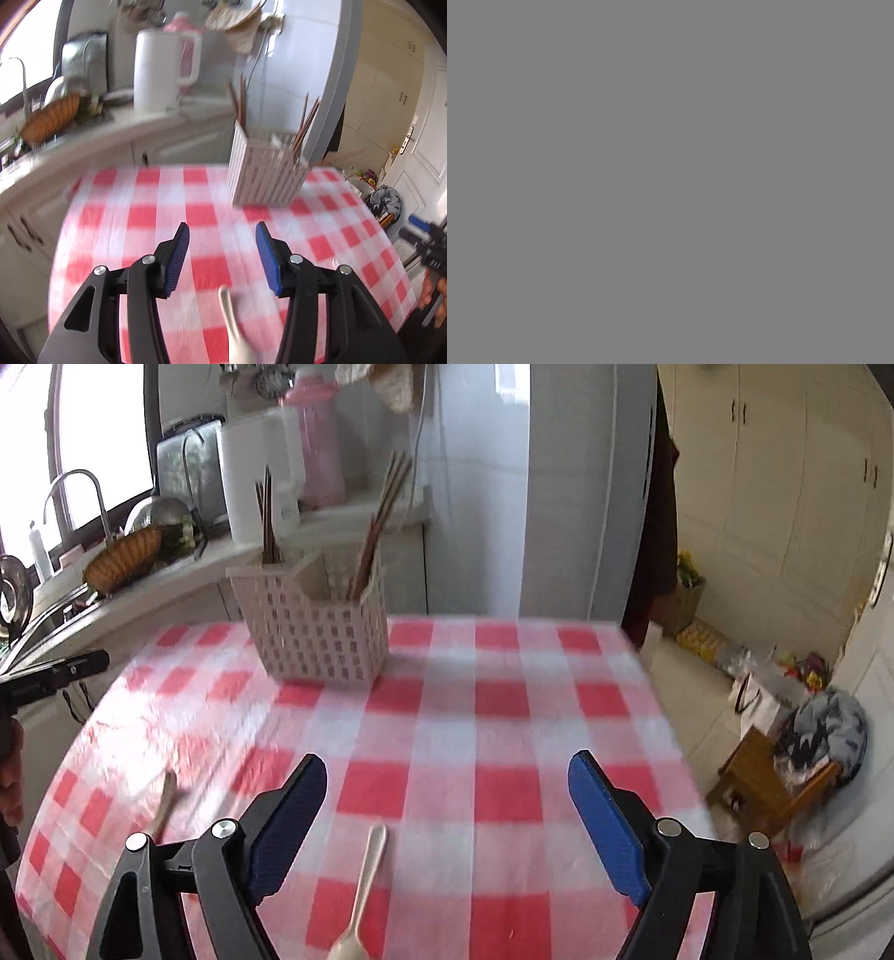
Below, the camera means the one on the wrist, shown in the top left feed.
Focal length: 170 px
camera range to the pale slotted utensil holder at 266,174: 29 cm
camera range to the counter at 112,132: 33 cm
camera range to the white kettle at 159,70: 37 cm
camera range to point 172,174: 39 cm
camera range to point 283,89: 51 cm
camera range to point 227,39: 47 cm
